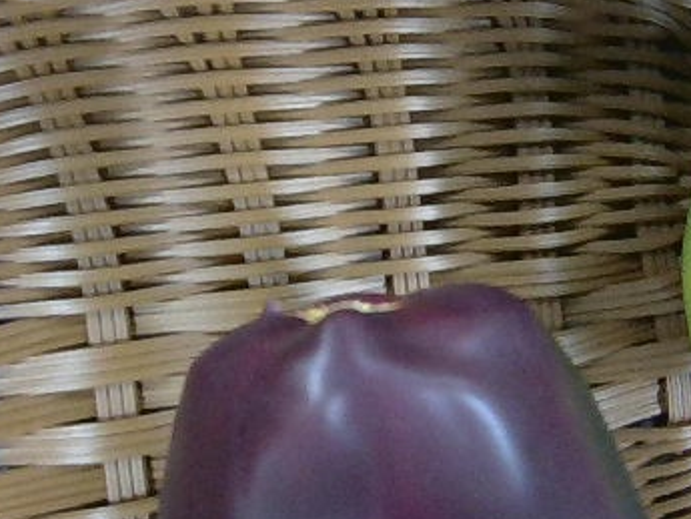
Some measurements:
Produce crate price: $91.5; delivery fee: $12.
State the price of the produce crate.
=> $91.5
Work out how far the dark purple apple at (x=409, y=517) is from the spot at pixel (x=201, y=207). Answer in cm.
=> 8.8
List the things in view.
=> Dark purple fruit or vegetable, woven wicker surface, yellow-green object at the edge
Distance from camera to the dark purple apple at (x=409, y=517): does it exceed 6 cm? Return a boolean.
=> true
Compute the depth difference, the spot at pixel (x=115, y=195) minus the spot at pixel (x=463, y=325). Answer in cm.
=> 4.4
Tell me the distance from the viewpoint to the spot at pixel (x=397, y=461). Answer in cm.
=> 13.9
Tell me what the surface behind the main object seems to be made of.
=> It seems to be made of woven wicker or a similar cane-like material.
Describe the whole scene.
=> A glossy, dark purple fruit or vegetable fills the lower part of the view, with light reflecting off its smooth skin. Behind it is a tan woven surface that looks like the inside of a basket. A sliver of something yellow-green shows at the right edge.
